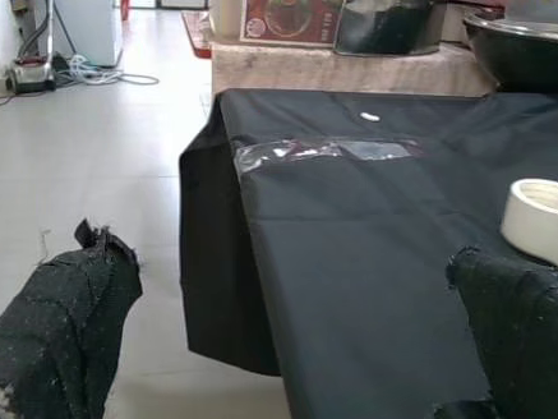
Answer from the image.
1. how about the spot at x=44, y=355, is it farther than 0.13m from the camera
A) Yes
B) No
B) No
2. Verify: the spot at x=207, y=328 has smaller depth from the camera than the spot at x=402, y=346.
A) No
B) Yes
A) No
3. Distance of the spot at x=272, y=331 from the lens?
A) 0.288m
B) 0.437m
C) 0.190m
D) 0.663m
A) 0.288m
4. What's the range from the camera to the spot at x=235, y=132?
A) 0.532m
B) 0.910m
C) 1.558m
A) 0.532m
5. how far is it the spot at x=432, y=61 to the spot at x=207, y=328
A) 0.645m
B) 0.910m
A) 0.645m
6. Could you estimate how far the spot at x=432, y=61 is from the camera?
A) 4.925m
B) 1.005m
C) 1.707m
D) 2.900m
B) 1.005m
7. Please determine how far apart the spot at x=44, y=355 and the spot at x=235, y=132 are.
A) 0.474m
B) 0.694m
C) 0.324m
A) 0.474m
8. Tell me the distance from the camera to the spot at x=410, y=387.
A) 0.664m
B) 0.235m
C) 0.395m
B) 0.235m
